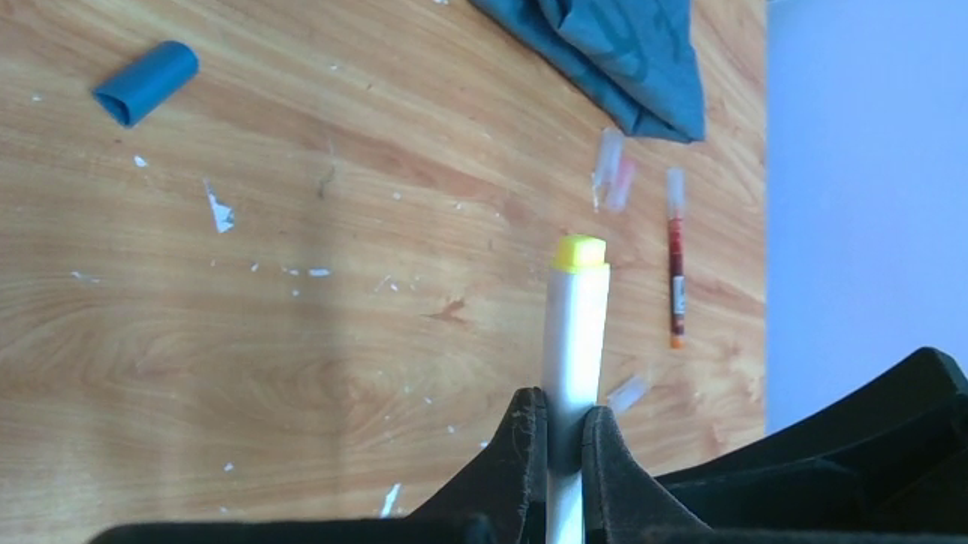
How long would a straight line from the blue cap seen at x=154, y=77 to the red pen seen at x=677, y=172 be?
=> 40.7 cm
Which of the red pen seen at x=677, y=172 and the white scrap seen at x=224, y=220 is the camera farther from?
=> The red pen
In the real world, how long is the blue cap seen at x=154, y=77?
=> 3.1 cm
